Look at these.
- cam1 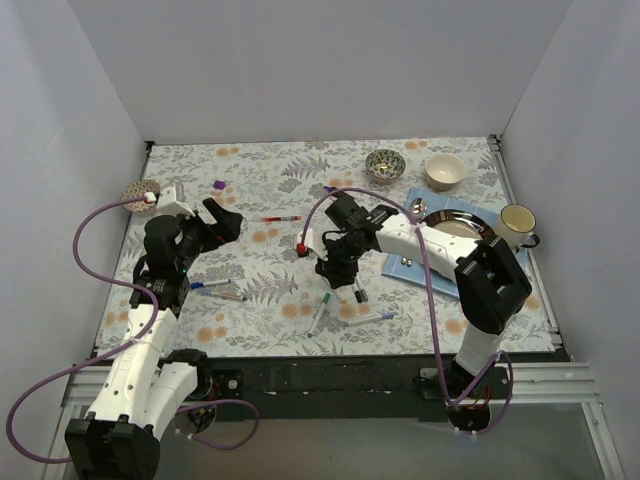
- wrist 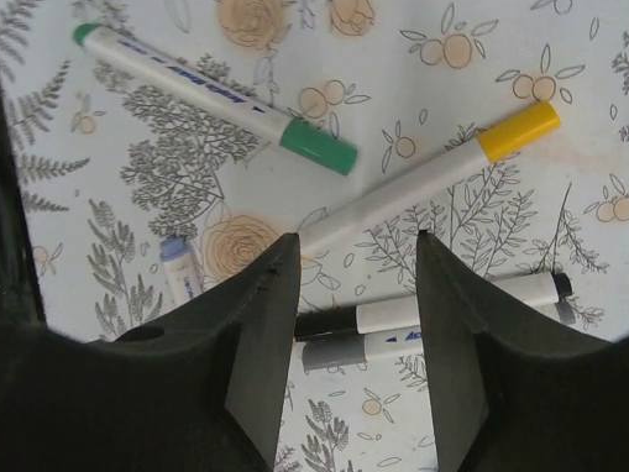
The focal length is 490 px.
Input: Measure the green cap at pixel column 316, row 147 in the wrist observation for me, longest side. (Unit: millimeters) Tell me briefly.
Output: Estimated 31 mm.
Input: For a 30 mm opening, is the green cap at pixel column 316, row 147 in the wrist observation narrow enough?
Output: yes
